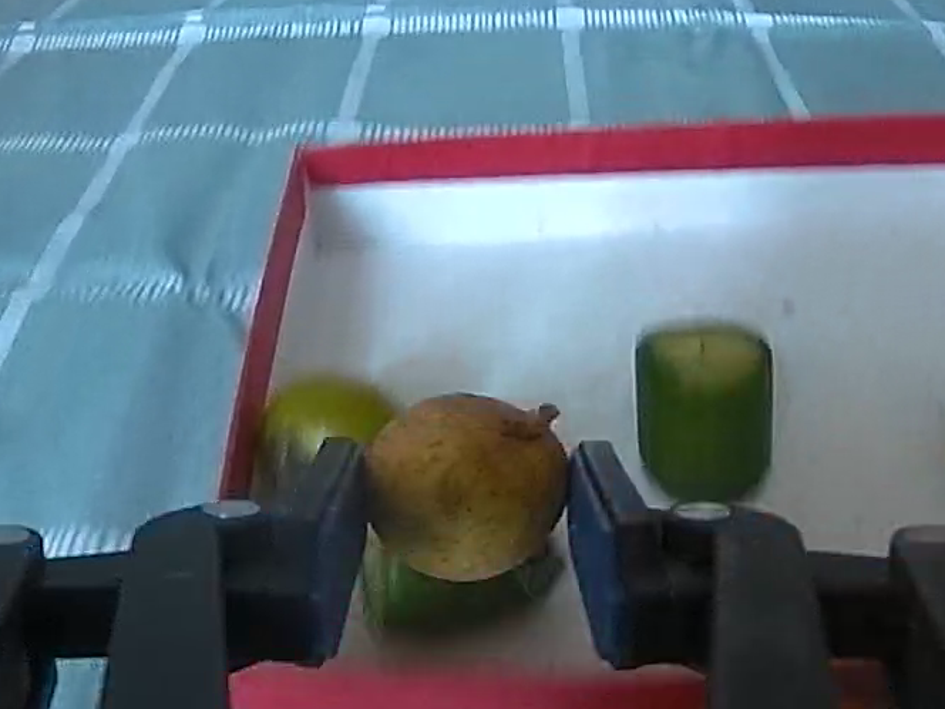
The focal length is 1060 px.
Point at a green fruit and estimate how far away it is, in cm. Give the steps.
Location: (338, 399)
Edges: (258, 457), (372, 387)
Span in pixels = √((372 − 258)² + (457 − 387)²) = 134 px
Actual span ≈ 2.8 cm
Depth = focal length × actual span ÷ span in pixels = 1060 × 2.8 ÷ 134 = 22.1 cm
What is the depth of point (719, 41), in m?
0.466
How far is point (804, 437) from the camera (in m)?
0.248
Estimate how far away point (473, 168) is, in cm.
32.1
